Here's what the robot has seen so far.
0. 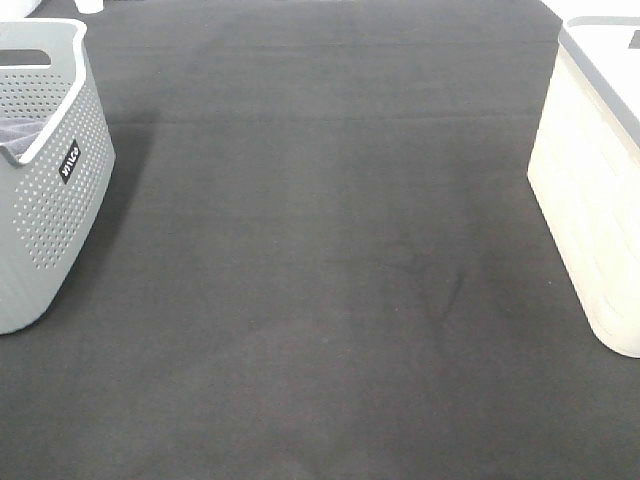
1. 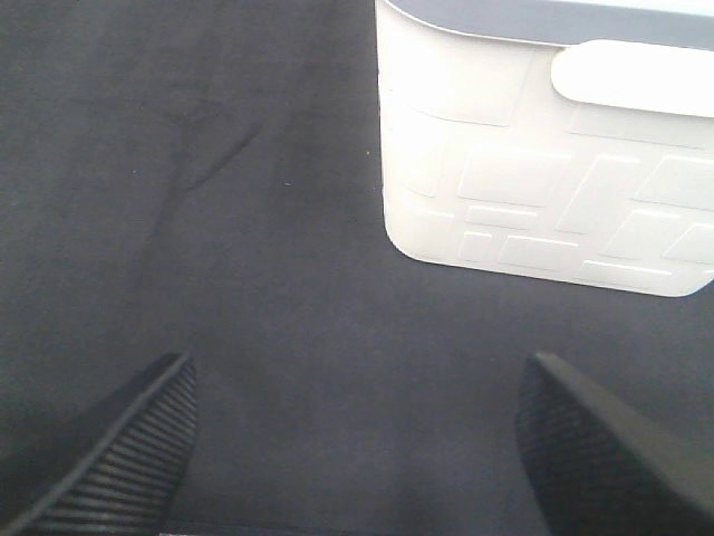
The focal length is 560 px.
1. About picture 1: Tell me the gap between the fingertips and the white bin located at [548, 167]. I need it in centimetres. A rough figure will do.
18
